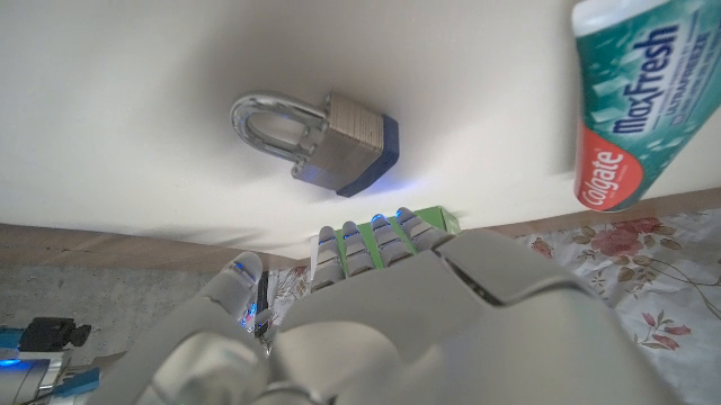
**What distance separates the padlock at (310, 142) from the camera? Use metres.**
It's about 0.114 meters away.

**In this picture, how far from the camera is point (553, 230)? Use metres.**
Estimated at 0.497 meters.

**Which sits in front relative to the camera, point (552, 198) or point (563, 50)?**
Looks like point (563, 50).

